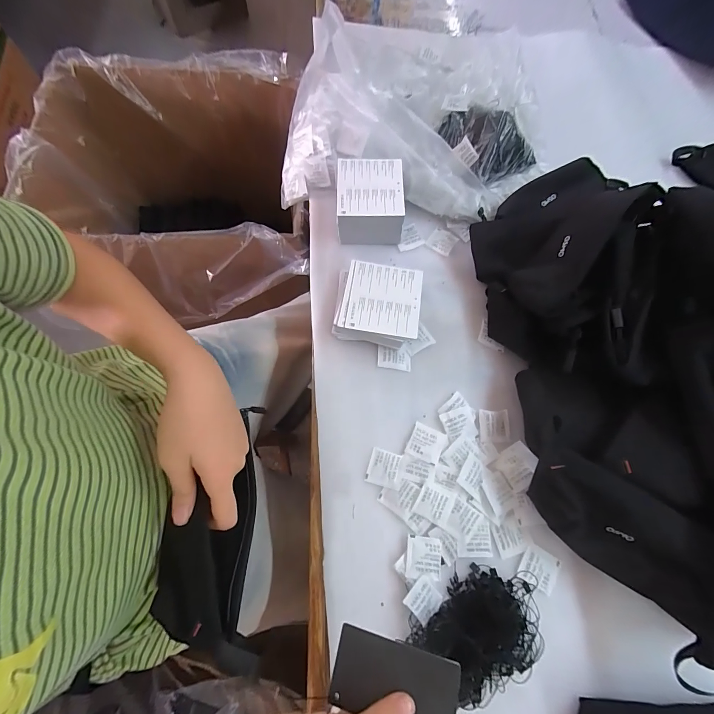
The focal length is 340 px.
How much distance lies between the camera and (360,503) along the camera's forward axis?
0.384 meters

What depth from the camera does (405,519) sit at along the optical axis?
0.380 meters

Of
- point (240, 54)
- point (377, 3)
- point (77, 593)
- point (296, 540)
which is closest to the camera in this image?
point (77, 593)

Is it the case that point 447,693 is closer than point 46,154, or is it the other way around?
point 447,693

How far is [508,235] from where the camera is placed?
1.502ft

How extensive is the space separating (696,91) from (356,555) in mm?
1025

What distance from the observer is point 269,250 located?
0.690 m

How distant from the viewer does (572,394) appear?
373 mm

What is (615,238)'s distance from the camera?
1.227 ft

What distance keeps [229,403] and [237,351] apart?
0.630 ft

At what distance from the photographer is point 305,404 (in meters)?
1.183

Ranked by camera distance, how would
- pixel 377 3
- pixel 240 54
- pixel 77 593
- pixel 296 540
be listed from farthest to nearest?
1. pixel 240 54
2. pixel 377 3
3. pixel 296 540
4. pixel 77 593

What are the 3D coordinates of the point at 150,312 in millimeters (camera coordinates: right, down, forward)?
(-182, -39, 298)

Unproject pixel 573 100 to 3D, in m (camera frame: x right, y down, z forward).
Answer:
(0.420, -0.497, 0.656)

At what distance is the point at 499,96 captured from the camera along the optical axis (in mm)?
553

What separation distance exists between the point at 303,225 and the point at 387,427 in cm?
49.0

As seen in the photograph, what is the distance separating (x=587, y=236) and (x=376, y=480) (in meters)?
0.382

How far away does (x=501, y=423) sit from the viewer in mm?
422

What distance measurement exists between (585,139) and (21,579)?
1005mm

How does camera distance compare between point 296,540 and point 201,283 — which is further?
point 201,283

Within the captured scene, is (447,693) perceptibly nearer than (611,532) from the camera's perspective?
Yes

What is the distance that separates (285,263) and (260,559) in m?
0.535

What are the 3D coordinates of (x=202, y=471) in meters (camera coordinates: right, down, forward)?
(-0.123, 0.091, 0.269)
